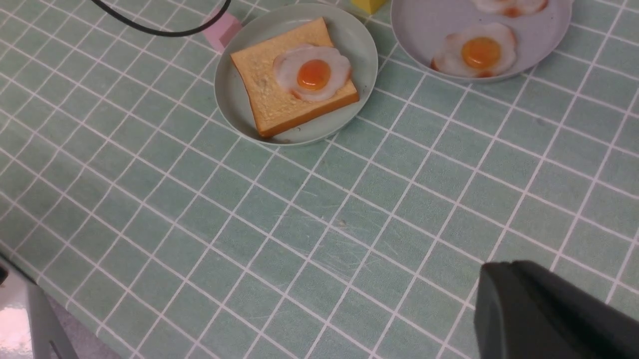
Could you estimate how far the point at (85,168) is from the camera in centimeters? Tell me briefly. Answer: 53 cm.
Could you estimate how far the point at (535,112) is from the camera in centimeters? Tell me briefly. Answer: 46 cm.
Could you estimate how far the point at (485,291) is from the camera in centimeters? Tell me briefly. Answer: 10 cm.
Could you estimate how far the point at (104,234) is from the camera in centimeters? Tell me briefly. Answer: 49 cm.
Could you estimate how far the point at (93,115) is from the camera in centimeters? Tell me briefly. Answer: 56 cm.
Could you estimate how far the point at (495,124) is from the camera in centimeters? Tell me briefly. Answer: 46 cm.
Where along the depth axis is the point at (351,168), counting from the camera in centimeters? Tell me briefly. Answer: About 47 cm from the camera.
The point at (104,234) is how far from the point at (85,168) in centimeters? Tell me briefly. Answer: Straight line: 9 cm.
